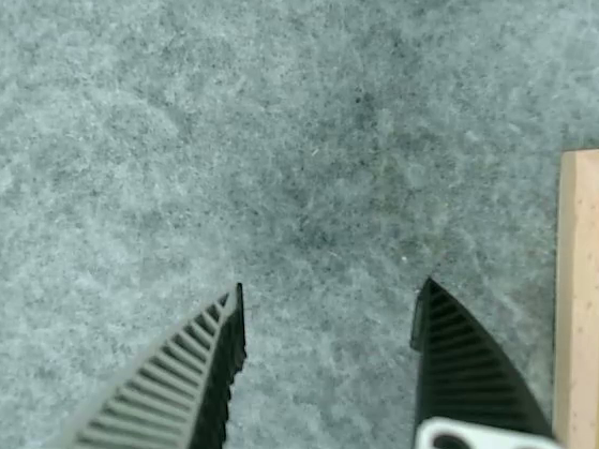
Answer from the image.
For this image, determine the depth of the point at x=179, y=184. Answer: Roughly 15.0 cm from the viewpoint.
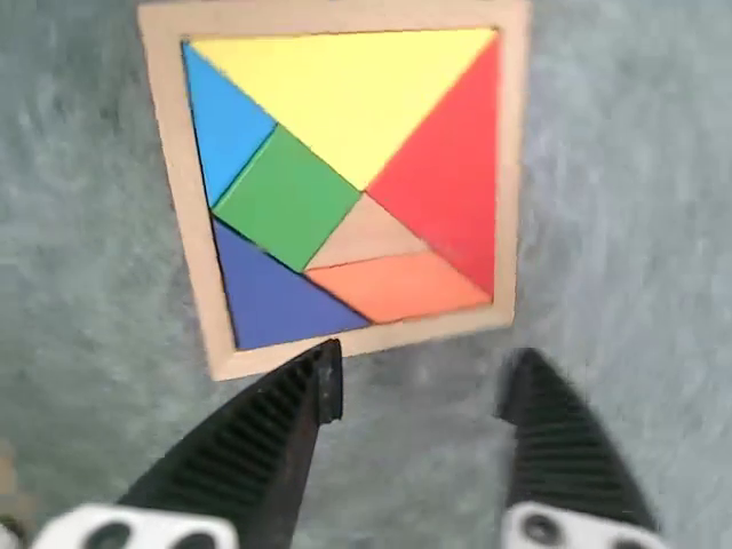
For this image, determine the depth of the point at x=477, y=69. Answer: Roughly 17.6 cm from the viewpoint.
